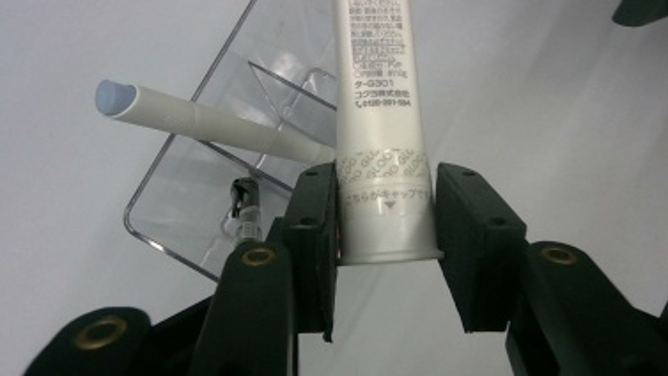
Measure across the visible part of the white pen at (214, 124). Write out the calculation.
Real size ~ 1.1 cm
Edges: (211, 140), (218, 111)
Size in the image = sqrt((218 - 211)**2 + (140 - 111)**2) = 30 px
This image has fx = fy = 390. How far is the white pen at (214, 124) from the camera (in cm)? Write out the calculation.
Distance = focal length * real size / size in the image = 390 * 1.1 / 30 = 14.3 cm
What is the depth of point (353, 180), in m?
0.10
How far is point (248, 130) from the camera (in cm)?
16.1
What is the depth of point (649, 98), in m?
0.25
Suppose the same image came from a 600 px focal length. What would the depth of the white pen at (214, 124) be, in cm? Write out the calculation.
Distance = focal length * real size / size in the image = 600 * 1.1 / 30 = 22.0 cm
